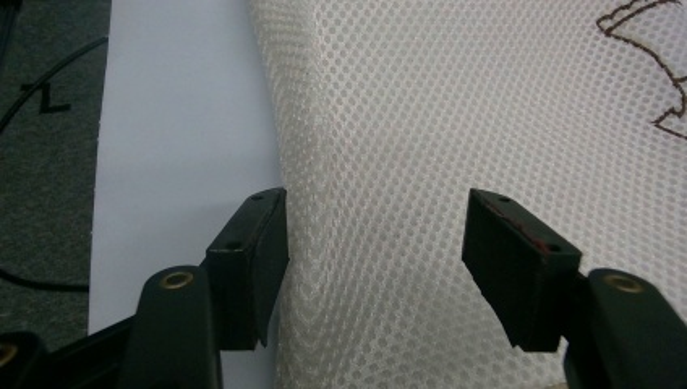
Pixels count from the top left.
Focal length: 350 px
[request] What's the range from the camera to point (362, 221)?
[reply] Depth: 13.2 centimetres.
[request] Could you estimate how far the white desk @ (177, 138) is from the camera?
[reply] Around 13.9 centimetres.
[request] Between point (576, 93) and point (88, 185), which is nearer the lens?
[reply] Closer: point (576, 93)
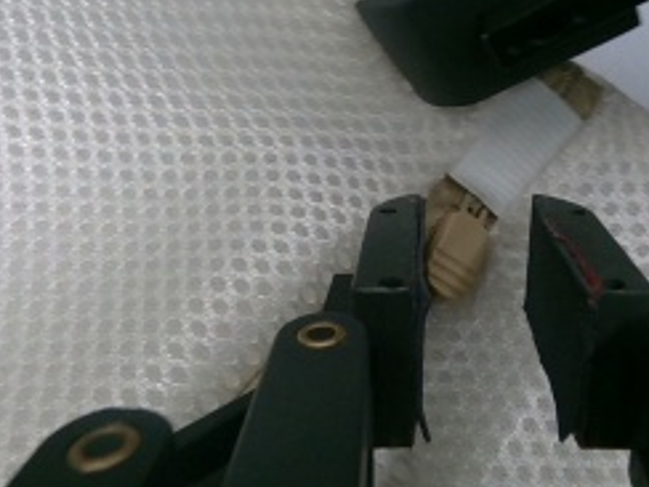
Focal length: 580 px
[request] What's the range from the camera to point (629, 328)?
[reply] Depth: 6.4 centimetres.
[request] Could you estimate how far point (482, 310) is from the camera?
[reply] Around 9.9 centimetres.
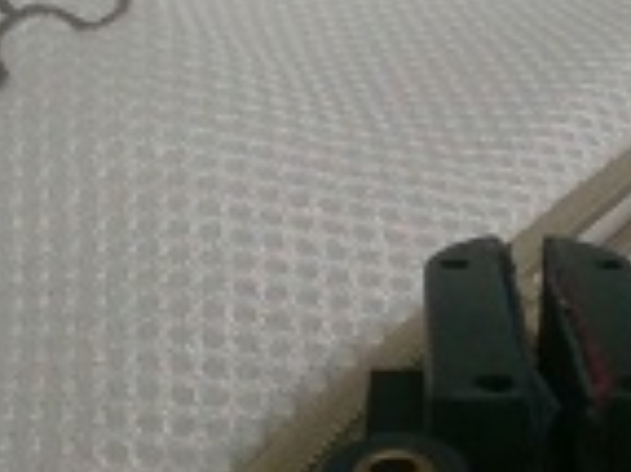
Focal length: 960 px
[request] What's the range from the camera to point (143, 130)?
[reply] Depth: 17.5 centimetres.
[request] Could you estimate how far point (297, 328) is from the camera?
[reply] Around 13.1 centimetres.
